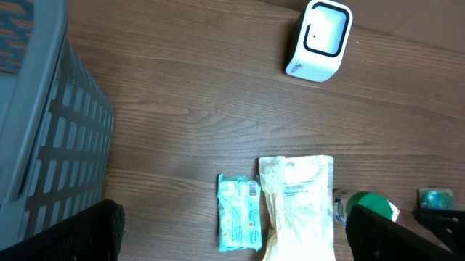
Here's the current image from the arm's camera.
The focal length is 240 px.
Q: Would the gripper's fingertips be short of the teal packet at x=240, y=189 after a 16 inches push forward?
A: No
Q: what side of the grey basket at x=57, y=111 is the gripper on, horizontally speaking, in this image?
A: Right
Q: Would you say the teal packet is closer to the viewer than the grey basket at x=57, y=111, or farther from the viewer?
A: Farther
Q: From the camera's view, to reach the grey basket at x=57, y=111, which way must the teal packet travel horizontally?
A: Left
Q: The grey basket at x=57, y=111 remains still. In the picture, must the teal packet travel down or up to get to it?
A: Up
